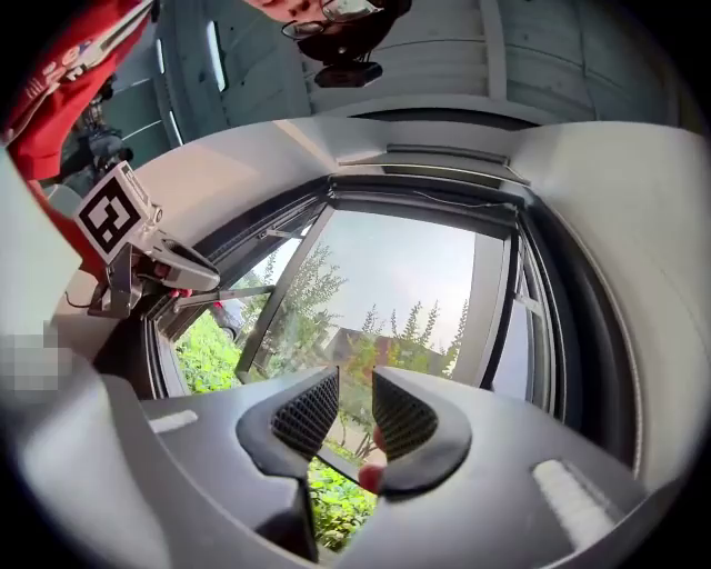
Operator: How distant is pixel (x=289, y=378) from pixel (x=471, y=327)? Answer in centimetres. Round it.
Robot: 44
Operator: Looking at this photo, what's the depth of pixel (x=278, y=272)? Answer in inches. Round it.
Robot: 23
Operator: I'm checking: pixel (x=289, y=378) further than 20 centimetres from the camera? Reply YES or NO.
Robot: NO
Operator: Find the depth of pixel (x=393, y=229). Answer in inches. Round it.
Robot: 21
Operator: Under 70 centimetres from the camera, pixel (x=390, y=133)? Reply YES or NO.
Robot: NO
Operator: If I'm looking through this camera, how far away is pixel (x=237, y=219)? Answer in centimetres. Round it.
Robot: 40
